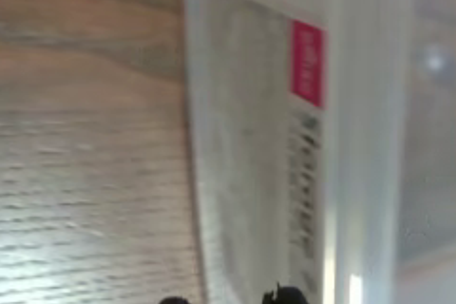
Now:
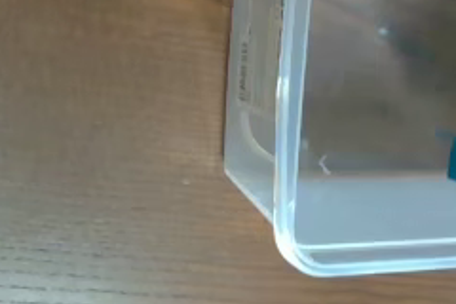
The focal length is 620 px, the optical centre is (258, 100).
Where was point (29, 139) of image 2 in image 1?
out of view
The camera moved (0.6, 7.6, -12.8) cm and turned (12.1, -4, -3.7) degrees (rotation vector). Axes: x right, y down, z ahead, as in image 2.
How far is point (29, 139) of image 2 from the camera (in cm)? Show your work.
Match in image 1: out of view, so can't triangulate
Depth by eye ≈ 27.4 cm
